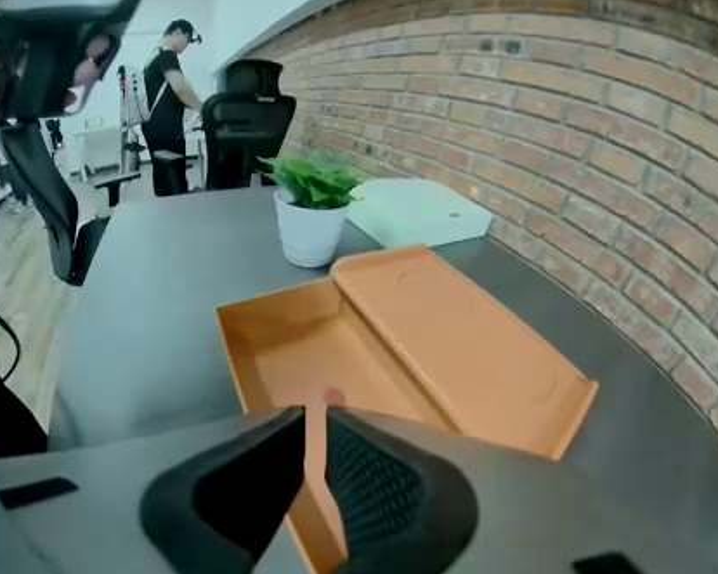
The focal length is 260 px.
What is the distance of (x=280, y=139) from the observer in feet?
3.914

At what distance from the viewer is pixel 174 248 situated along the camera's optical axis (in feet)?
1.206

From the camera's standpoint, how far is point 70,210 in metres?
0.641

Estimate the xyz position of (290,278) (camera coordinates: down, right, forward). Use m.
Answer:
(-0.012, -0.099, 0.370)

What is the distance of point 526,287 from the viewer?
497mm

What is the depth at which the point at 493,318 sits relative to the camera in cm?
26.3

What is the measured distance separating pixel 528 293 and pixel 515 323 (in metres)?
0.268

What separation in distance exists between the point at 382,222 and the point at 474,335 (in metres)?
0.302

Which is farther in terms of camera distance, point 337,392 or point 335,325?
point 335,325

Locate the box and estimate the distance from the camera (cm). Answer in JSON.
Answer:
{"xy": [283, 339], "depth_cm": 27.0}

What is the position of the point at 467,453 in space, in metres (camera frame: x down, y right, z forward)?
(0.050, 0.034, 0.071)

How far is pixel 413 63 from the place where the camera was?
0.672 m

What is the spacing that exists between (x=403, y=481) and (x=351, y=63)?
1.281m

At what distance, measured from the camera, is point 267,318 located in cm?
25.1

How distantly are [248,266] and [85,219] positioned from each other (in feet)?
9.307

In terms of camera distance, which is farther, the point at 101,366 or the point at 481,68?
the point at 481,68

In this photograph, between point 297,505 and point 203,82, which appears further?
point 203,82

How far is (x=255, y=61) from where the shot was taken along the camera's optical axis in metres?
0.832
